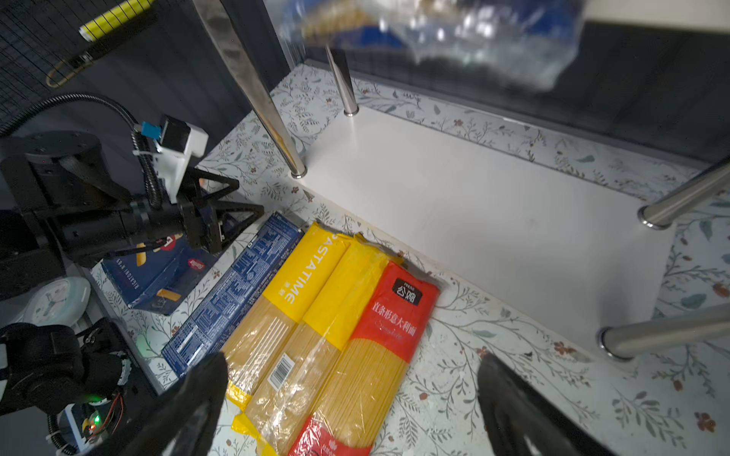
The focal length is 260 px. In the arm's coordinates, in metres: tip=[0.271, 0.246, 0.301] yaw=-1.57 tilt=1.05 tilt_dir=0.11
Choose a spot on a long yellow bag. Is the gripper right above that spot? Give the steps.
Long yellow bag: pixel (257, 341)
Where the gripper would land: (397, 391)
Gap right in the picture ≈ -0.198 m
Gap up in the picture ≈ 0.058 m
Picture right, in the arm's axes = (cos(yaw), sin(yaw)) = (cos(-1.57), sin(-1.57)) = (0.001, -1.000)
Picture up, in the arm's axes = (-sin(yaw), cos(yaw)) = (1.000, 0.001)
Move = gap right × picture right + gap up × picture up = -0.198 × (0.001, -1.000) + 0.058 × (1.000, 0.001) = (0.058, 0.198) m
Target = tip + move = (0.271, 0.246) + (0.058, 0.198) = (0.329, 0.444) m
Distance to move = √(0.058² + 0.198²) = 0.206 m
Lined up (within 0.02 m)? 0.206 ≥ 0.02, so no
